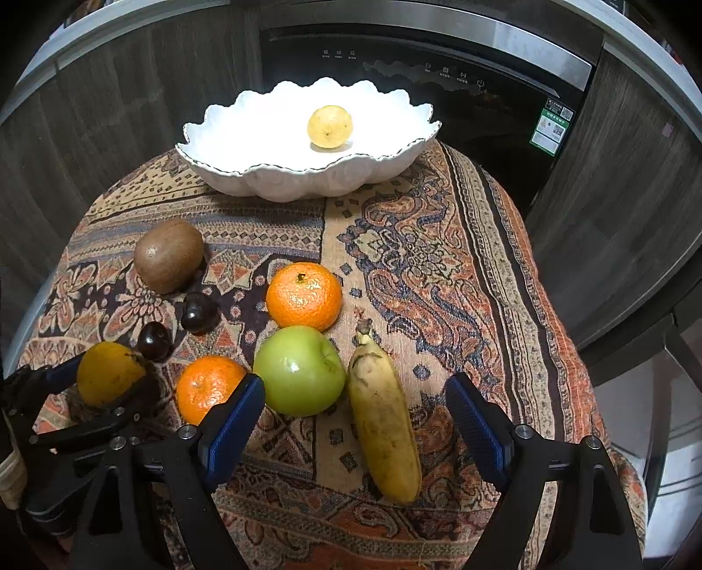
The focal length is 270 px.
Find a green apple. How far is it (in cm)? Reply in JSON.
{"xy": [301, 368], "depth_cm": 12.3}
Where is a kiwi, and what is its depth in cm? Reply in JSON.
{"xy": [169, 252], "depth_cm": 16.2}
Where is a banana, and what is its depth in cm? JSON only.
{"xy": [378, 404], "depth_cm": 13.1}
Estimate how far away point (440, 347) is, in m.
0.172
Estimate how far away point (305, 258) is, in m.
0.210
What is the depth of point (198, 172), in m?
0.184
